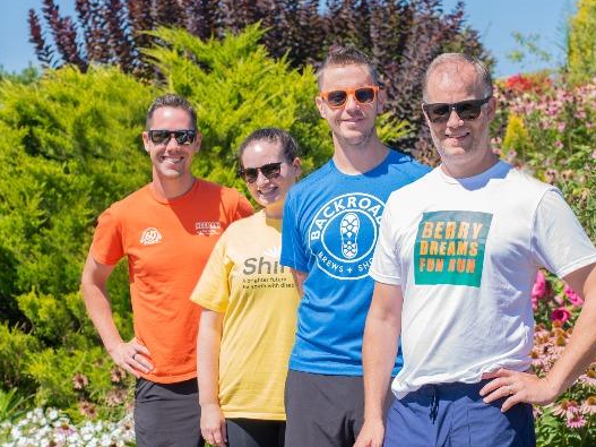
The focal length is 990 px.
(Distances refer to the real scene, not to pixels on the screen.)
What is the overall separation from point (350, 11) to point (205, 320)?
576 centimetres

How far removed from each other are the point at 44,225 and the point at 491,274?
4940mm

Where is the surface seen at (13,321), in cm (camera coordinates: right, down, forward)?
(-201, 69, 706)

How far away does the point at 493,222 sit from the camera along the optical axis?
259 centimetres

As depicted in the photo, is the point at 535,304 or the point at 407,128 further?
the point at 407,128

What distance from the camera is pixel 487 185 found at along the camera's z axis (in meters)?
2.65

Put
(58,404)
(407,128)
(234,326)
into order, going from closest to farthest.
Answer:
(234,326)
(58,404)
(407,128)

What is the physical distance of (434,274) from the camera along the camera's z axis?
8.70 ft

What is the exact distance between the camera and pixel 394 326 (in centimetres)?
290

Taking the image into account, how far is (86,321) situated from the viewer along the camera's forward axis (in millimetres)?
6667

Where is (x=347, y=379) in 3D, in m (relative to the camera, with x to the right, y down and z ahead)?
(0.16, 0.50, 3.19)

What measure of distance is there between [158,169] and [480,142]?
1.88m

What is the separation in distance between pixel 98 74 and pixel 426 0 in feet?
10.7

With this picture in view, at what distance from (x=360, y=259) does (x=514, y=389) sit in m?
0.78

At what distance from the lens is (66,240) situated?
6.74 metres

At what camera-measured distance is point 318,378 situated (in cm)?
323

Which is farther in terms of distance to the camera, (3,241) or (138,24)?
(138,24)

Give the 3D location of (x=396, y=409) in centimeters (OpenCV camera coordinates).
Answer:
(27, 52, 276)

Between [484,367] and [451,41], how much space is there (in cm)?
678

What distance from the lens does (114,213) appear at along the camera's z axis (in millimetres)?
4292

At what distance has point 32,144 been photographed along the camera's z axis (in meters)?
7.17

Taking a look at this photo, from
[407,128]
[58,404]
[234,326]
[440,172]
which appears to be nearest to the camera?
[440,172]

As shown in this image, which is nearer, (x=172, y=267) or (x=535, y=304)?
(x=172, y=267)
